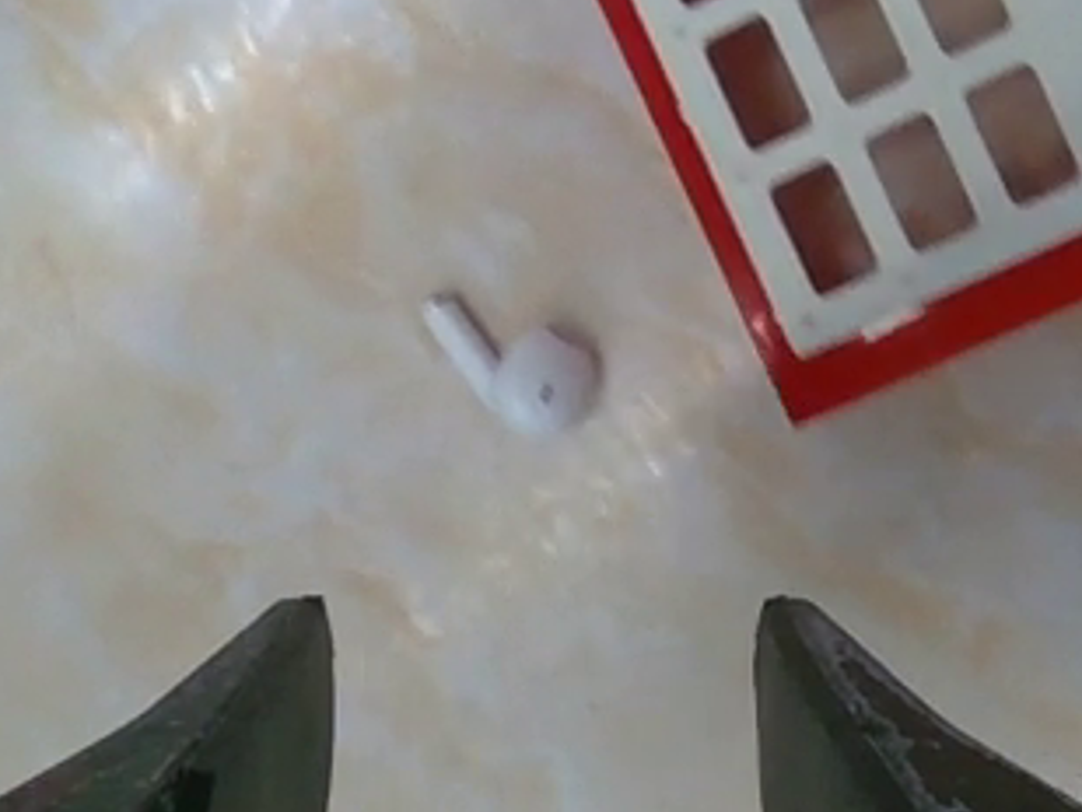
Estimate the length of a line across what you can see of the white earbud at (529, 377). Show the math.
True span: about 2.7 cm
Endpoints: (440, 346), (589, 399)
Span in the image = sqrt((589 - 440)^2 + (399 - 346)^2) = 158 px
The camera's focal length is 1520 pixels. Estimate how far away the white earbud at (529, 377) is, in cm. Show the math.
Depth = focal length * true span / span in the image = 1520 * 2.7 / 158 = 26.0 cm
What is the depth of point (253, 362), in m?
0.27
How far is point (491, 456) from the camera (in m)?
0.26
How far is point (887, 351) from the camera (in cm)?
20.5
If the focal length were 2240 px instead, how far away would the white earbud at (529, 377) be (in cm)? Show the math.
Depth = focal length * true span / span in the image = 2240 * 2.7 / 158 = 38.3 cm
